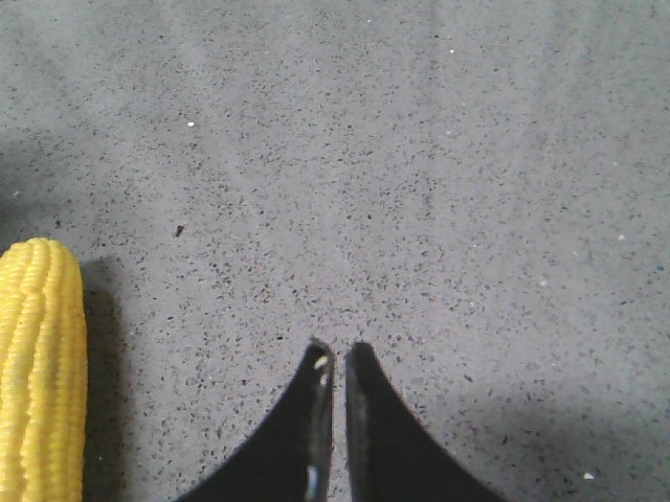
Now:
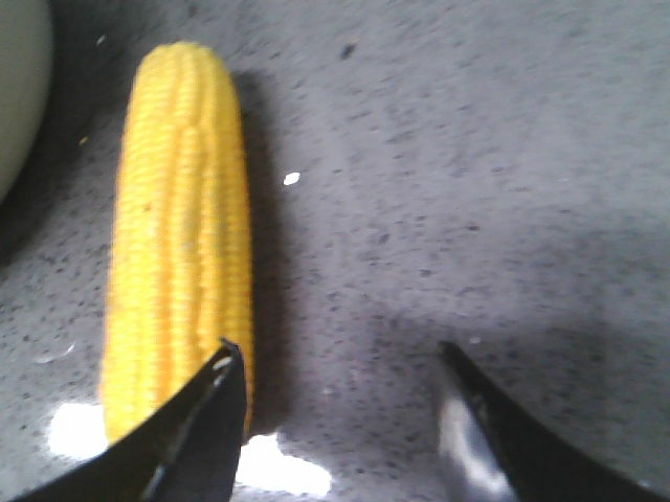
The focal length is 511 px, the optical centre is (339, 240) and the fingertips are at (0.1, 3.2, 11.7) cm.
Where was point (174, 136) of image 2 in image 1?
[17, 302]
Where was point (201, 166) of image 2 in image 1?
[37, 321]
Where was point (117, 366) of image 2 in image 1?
out of view
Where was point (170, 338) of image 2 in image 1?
out of view
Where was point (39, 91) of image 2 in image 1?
out of view
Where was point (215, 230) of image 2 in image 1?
[44, 368]
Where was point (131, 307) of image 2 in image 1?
out of view
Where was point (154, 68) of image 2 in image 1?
[9, 257]
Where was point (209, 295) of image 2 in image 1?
[33, 420]
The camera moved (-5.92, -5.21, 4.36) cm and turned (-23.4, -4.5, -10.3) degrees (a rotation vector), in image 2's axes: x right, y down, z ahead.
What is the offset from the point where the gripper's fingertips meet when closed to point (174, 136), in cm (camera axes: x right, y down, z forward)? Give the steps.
Same point in image 1: (17, 302)
Lens distortion: small
With the camera's turn undone = (17, 302) rotated by (23.4, 4.5, 10.3) degrees = (67, 35)
Shift in x = 67 - 174 = -107 px
Pixels from centre = 67 - 339 = -272 px
Depth = (focal length · move right - pixels from centre · move ahead) / shift = (511 · (-5.92) - (-272) · 4.36) / (-107) = (-3025.12 - (-1185.92)) / (-107) = -1839.2 / (-107) = 17.2 cm
Right of the camera = (x - centre x) · depth / focal length = (174 - 339) · 17.2 / 511 = -5.6 cm
Down from the camera = (y - centre y) · depth / focal length = (136 - 240) · 17.2 / 511 = -3.5 cm
Offset = (right, down, depth) - fingertips = (-5.6, -3.5, 17.2) - (0.1, 3.2, 11.7) = (-5.7, -6.7, 5.5) cm
If I closed now, would that point be between the fingertips? no
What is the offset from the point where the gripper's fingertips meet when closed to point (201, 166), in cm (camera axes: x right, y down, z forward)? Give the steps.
Same point in image 1: (37, 321)
Lens distortion: small
With the camera's turn undone = (37, 321) rotated by (23.4, 4.5, 10.3) degrees = (88, 58)
Shift in x = 88 - 201 = -113 px
Pixels from centre = 88 - 339 = -251 px
Depth = (focal length · move right - pixels from centre · move ahead) / shift = (511 · (-5.92) - (-251) · 4.36) / (-113) = (-3025.12 - (-1094.36)) / (-113) = -1930.76 / (-113) = 17.1 cm
Right of the camera = (x - centre x) · depth / focal length = (201 - 339) · 17.1 / 511 = -4.6 cm
Down from the camera = (y - centre y) · depth / focal length = (166 - 240) · 17.1 / 511 = -2.5 cm
Offset = (right, down, depth) - fingertips = (-4.6, -2.5, 17.1) - (0.1, 3.2, 11.7) = (-4.7, -5.7, 5.4) cm
If I closed now, would that point be between the fingertips? no
